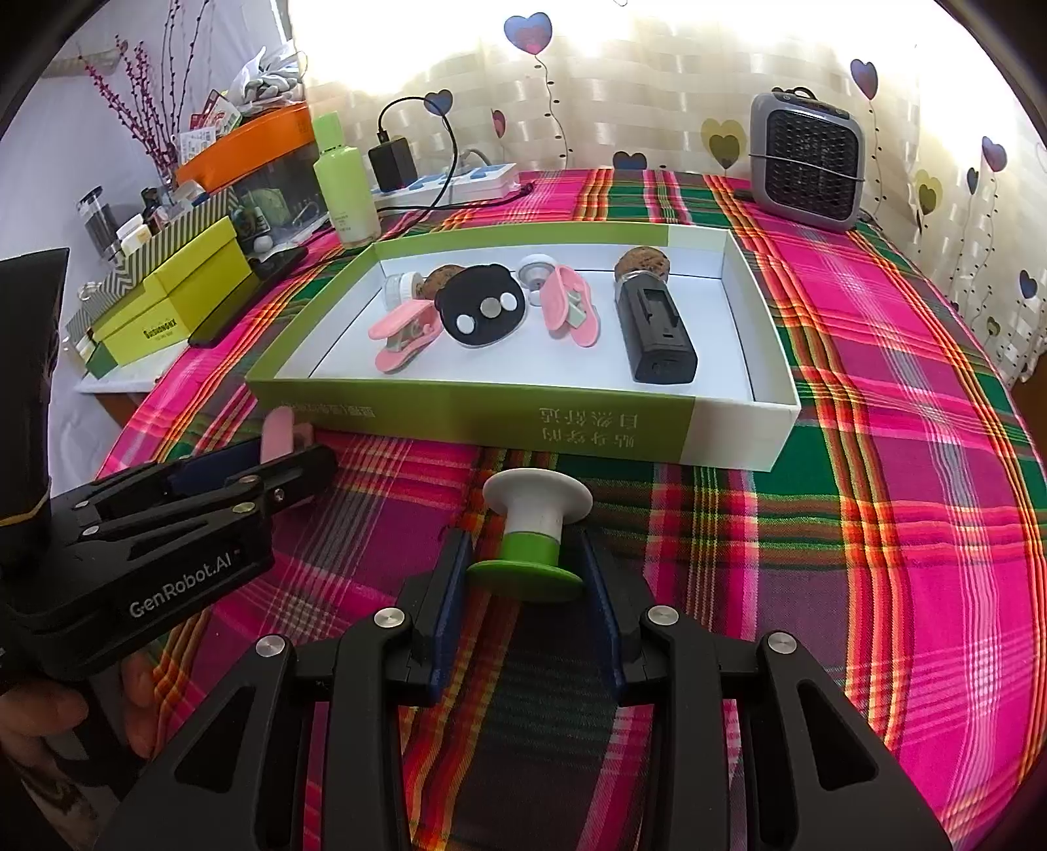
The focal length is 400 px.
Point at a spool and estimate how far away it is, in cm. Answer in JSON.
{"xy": [536, 501], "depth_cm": 11.5}
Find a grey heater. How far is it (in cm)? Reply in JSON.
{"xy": [786, 158], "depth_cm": 23.5}
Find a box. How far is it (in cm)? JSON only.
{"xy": [529, 391], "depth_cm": 12.9}
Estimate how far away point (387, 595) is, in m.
0.127
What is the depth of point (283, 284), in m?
0.345
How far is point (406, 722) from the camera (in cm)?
9.8
